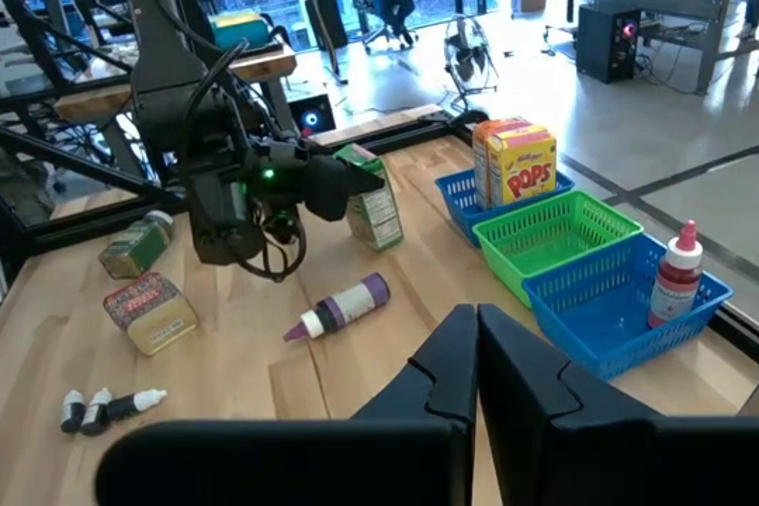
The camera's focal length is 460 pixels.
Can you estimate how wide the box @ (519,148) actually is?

79 millimetres.

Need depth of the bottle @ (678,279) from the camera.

391 millimetres.

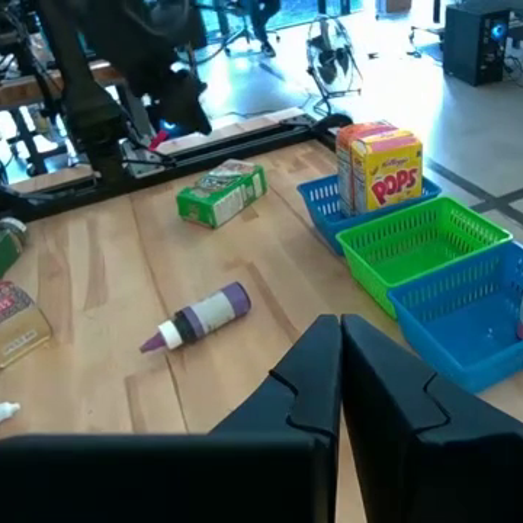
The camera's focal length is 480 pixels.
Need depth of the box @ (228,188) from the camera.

672 millimetres.

